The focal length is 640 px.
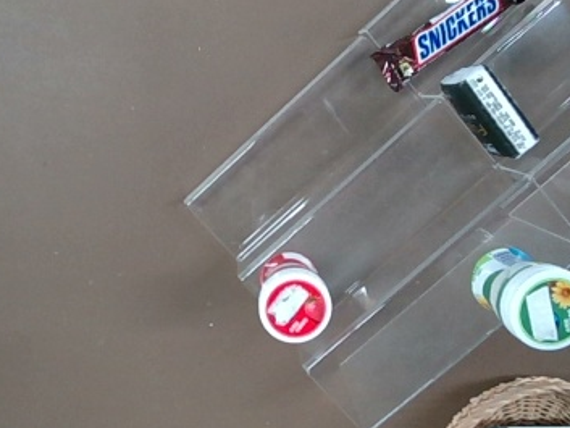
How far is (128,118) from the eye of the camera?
0.61 metres

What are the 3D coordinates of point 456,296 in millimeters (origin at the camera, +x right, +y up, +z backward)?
(154, -74, -586)

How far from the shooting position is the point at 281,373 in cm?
65.5

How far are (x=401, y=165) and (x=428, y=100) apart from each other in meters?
0.07

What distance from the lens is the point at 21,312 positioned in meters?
0.63

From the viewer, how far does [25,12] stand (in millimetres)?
589

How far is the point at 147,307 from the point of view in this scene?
637mm

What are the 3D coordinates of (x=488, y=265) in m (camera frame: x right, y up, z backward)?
(0.138, -0.035, -0.445)

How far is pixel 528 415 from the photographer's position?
656 millimetres

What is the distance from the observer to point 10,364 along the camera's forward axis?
64.1cm

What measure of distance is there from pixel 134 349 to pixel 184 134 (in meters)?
0.22

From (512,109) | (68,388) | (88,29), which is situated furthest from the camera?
(68,388)

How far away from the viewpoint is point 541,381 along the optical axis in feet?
2.09

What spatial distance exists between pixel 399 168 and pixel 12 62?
1.259 feet

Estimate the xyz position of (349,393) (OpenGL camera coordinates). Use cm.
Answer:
(6.2, -17.2, -61.8)

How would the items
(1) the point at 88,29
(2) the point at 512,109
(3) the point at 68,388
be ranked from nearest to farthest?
(2) the point at 512,109 → (1) the point at 88,29 → (3) the point at 68,388

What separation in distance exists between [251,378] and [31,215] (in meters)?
0.28

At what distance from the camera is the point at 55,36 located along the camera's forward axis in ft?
1.95

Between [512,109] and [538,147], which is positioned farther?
[538,147]

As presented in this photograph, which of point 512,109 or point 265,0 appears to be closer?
point 512,109

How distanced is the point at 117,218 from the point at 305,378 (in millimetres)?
251

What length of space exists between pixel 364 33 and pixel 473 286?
26.2 centimetres

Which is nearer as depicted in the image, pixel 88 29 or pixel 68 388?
pixel 88 29
